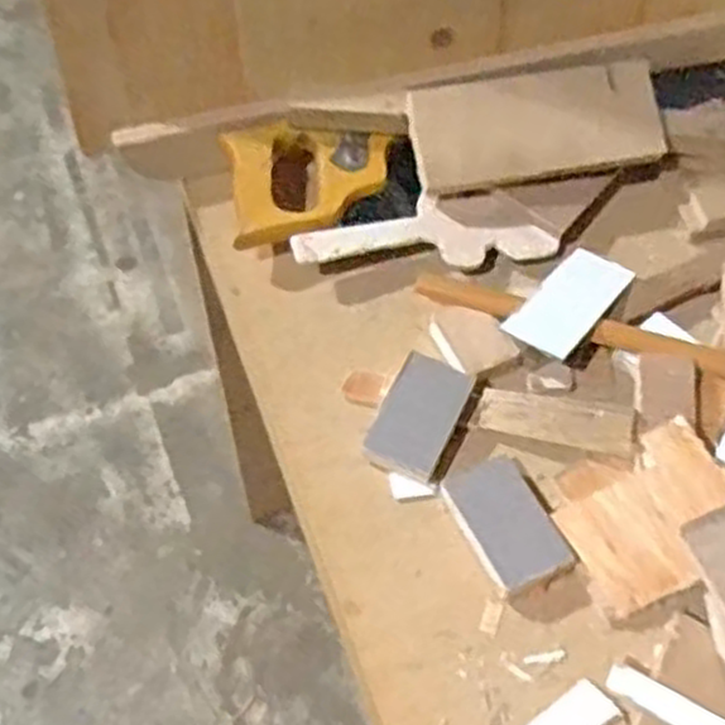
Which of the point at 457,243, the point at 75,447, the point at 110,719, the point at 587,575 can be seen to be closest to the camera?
the point at 587,575

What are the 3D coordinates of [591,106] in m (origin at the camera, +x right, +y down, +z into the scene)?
(0.154, -0.172, 0.620)

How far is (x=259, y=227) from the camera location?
0.61 meters

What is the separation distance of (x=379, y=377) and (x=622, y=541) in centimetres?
17.4

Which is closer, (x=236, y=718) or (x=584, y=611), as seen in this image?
(x=584, y=611)

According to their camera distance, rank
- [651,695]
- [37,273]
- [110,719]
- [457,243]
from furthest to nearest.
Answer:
[37,273] > [110,719] > [457,243] > [651,695]

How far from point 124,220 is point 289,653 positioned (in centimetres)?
86.6

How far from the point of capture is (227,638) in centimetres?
126.7

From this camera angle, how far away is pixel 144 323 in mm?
1560

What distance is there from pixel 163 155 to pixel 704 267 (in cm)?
37.7

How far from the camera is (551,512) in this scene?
1.686 feet

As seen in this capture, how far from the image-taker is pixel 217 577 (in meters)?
1.35

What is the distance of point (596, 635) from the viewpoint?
0.48 metres

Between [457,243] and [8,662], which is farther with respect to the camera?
[8,662]

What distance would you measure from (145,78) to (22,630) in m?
0.93

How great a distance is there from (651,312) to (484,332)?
0.359ft

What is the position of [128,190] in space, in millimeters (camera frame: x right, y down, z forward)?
(-447, -328, 1703)

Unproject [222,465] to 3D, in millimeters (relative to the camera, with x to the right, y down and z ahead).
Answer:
(-221, 163, 1405)

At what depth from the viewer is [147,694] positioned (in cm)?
122.4

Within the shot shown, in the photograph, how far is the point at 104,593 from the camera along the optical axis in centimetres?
132.1

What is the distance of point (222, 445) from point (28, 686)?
450 millimetres

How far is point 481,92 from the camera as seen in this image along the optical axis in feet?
2.00

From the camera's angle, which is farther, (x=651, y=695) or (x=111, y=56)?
(x=111, y=56)
